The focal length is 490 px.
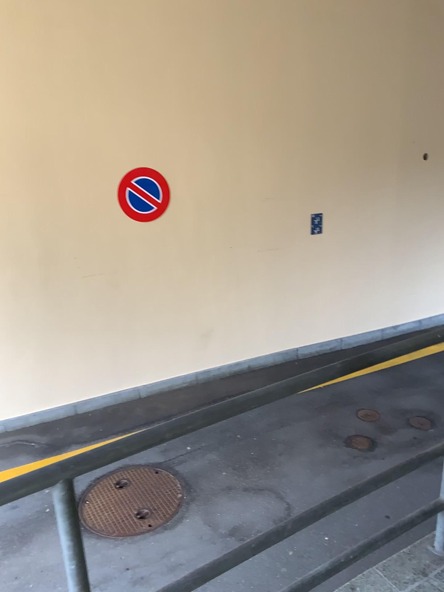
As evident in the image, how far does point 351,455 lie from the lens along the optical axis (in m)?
3.90

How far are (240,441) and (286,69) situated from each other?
356cm

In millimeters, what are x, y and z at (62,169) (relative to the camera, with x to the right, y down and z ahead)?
(-1363, -1037, 4219)

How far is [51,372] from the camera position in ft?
15.1

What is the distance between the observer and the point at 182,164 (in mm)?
4645

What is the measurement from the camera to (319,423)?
4.38 meters

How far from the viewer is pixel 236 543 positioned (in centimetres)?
307

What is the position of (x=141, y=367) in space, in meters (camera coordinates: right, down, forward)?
(-0.81, 0.79, 4.99)

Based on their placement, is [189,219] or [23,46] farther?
[189,219]

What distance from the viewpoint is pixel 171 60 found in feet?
14.3

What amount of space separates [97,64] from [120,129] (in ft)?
1.77

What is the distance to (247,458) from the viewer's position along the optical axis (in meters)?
3.97

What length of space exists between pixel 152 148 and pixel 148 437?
3802mm

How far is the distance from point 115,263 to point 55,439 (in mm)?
1681

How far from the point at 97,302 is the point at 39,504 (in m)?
1.80

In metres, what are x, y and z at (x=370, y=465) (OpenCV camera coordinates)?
(1.13, 1.33, 3.73)

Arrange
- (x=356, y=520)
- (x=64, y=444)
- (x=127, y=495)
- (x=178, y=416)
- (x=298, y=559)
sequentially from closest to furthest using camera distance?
(x=178, y=416) < (x=298, y=559) < (x=356, y=520) < (x=127, y=495) < (x=64, y=444)

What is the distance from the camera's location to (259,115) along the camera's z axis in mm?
4828

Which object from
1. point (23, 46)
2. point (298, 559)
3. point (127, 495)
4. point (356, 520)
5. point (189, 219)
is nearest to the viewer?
point (298, 559)

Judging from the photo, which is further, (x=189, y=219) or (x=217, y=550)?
(x=189, y=219)

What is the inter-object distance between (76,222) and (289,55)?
8.61ft

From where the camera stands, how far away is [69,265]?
4.45 m

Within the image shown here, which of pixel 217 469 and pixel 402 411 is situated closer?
pixel 217 469
